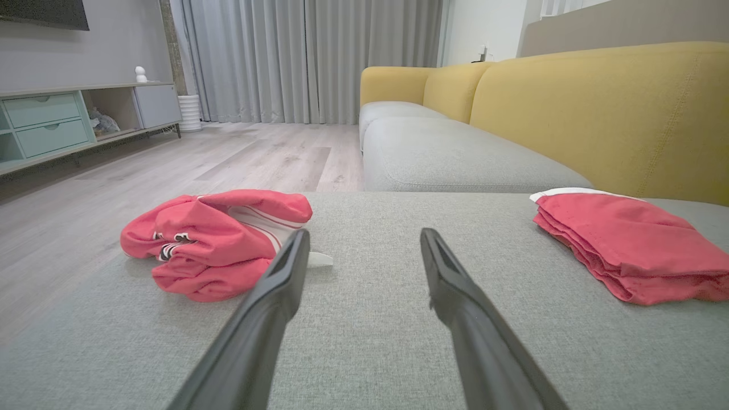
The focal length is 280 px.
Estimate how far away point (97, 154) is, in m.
2.074
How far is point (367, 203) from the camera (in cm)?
43.2
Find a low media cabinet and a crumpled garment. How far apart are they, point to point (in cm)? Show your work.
Low media cabinet: at (57, 120), depth: about 147.8 cm
Crumpled garment: at (216, 242), depth: about 21.4 cm
Gap across the image: about 172.6 cm
Depth gap = 147.8 - 21.4 = 126.4 cm
Distance = sqrt(gap across the image^2 + depth gap^2) = sqrt(172.6^2 + 126.4^2) = 213.9 cm
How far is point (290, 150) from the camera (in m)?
2.330
